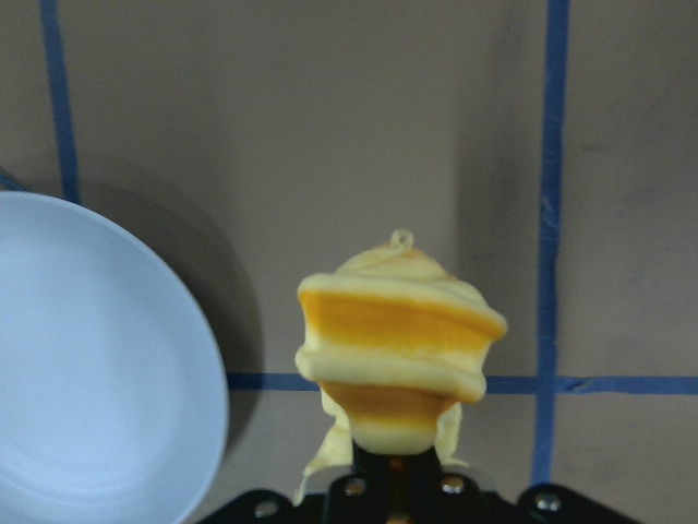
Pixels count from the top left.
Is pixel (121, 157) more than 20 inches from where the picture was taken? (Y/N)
N
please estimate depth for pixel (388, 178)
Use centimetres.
roughly 25.1 centimetres
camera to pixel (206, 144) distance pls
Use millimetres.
roughly 254 millimetres
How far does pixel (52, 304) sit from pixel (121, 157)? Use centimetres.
roughly 9.0 centimetres
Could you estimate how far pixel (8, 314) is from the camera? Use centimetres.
roughly 27.9 centimetres
